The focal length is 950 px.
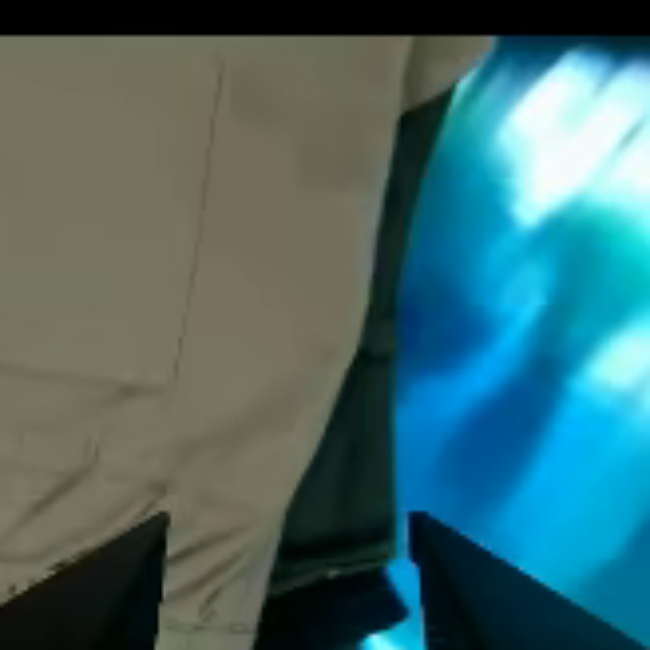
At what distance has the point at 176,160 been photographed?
286mm

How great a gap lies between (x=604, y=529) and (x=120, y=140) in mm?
244

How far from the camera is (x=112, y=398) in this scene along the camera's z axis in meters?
0.30

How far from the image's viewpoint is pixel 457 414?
0.38 m

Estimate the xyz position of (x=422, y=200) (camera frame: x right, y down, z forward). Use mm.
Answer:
(37, -47, 369)

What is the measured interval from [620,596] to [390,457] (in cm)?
15.1

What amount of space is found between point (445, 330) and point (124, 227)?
5.59 inches

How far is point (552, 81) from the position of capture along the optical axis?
36.3 centimetres

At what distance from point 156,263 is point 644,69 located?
197 mm

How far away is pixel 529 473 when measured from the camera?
0.38 m

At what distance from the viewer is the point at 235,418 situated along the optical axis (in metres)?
0.29

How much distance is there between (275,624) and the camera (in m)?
0.34

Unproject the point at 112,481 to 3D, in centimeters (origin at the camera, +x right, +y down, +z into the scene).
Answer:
(-7.0, 5.2, 30.9)

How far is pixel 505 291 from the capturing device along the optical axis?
373 mm

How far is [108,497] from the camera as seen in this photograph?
1.025 feet

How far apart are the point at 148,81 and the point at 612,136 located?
17.8cm

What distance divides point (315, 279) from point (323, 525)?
0.08m

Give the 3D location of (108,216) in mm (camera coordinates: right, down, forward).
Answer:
(-66, -33, 290)
